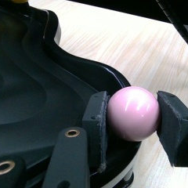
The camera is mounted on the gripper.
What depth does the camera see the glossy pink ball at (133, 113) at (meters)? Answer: That's 0.085 m.
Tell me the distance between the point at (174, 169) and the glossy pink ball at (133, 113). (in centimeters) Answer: Roughly 15.6 cm in a straight line.
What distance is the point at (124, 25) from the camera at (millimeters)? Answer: Roughly 438 mm from the viewpoint.
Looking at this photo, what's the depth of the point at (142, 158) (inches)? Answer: Approximately 8.1 in.
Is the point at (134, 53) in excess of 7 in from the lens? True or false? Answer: True
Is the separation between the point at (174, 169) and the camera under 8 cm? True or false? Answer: False
